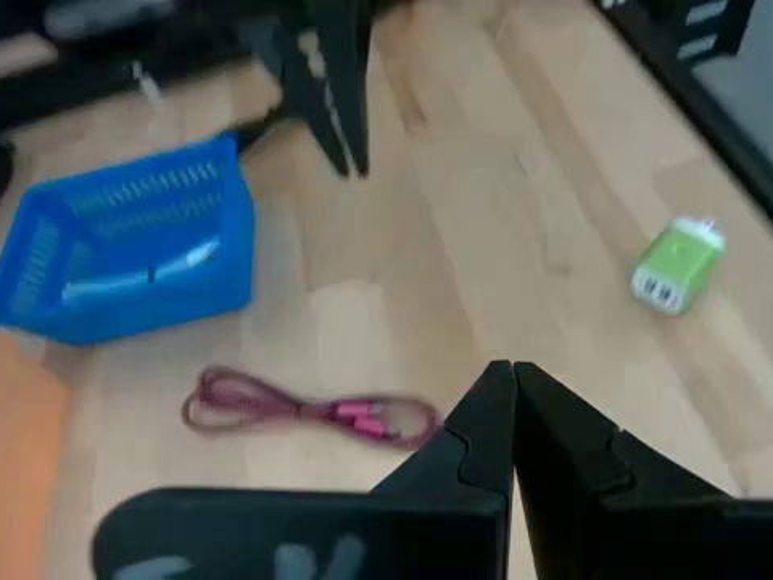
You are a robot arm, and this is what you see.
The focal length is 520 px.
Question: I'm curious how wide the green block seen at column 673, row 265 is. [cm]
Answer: 4 cm

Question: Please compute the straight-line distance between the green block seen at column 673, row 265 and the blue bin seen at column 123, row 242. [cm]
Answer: 38 cm

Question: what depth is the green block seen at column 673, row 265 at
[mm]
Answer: 273 mm

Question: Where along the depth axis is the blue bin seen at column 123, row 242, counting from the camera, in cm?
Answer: 39 cm

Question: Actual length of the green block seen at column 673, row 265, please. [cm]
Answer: 5 cm

